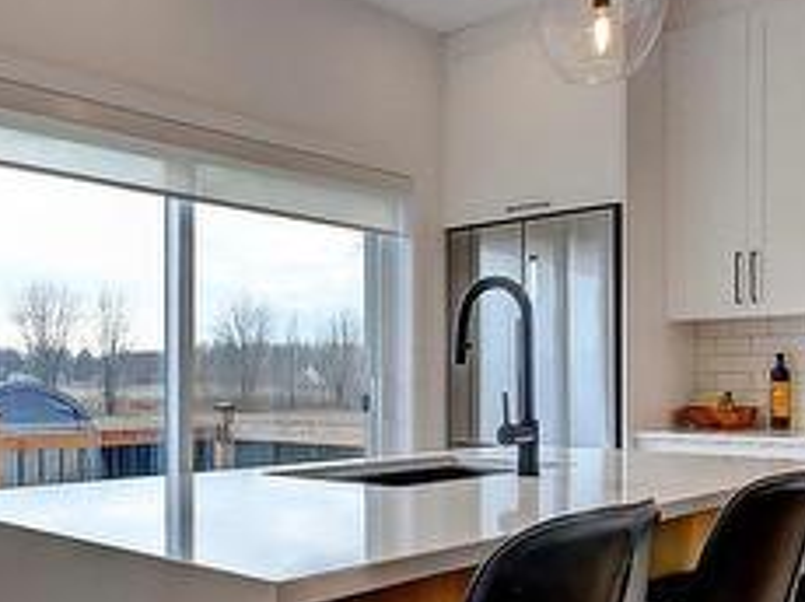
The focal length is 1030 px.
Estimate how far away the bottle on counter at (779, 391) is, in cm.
426.2
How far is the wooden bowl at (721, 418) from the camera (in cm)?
432.4
